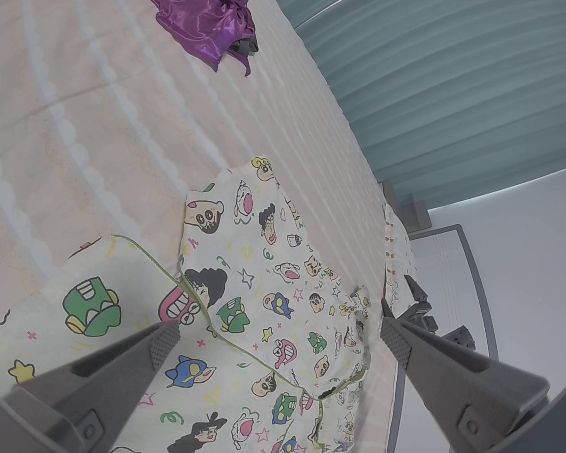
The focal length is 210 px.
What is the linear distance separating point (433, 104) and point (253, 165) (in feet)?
4.741

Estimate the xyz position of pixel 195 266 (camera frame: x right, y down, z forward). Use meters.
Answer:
(-0.083, 0.038, 0.194)

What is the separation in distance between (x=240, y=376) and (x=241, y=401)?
0.032m

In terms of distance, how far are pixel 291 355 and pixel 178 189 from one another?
0.275 meters

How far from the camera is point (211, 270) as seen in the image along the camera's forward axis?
209 mm

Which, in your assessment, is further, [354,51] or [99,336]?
[354,51]

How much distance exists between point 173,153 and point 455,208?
6.077 ft

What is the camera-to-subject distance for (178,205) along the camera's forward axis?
0.221 meters

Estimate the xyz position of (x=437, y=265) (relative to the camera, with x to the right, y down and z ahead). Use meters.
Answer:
(0.930, 0.240, 1.122)

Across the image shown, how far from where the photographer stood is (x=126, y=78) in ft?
0.616

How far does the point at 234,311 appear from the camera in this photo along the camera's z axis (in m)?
0.244

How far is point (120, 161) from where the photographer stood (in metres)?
0.178

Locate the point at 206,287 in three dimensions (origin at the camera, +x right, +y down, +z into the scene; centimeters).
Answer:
(-7.4, 5.9, 19.7)

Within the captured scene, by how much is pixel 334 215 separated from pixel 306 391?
0.410m

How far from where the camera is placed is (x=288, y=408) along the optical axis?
0.865 feet

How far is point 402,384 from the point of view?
2.518 feet

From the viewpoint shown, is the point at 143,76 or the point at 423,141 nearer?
the point at 143,76

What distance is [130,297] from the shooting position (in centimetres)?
15.1

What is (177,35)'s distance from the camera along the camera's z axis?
0.827 ft

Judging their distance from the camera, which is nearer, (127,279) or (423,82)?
(127,279)

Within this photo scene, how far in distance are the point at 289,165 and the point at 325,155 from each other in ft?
0.813

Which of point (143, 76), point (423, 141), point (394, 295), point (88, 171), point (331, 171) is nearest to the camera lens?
point (88, 171)

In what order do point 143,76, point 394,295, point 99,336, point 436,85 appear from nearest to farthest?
1. point 99,336
2. point 143,76
3. point 394,295
4. point 436,85
